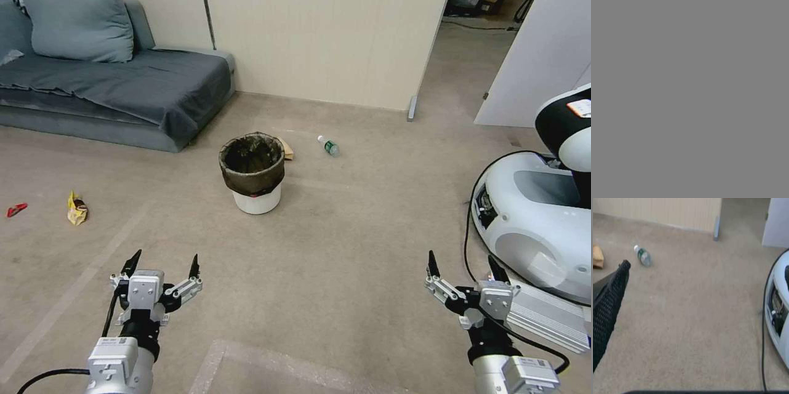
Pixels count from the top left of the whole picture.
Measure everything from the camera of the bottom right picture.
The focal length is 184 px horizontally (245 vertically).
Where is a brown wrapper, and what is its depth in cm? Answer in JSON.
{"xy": [593, 254], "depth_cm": 99.5}
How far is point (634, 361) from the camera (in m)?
0.60
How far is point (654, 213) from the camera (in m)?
1.56
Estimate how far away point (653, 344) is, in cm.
66.0
